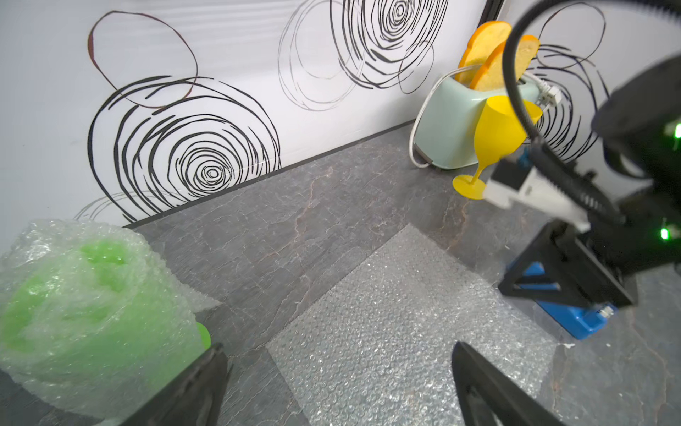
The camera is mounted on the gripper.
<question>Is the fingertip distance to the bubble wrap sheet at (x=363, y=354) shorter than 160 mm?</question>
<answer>nope</answer>
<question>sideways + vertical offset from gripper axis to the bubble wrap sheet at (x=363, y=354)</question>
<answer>right by 32 mm, down by 198 mm</answer>
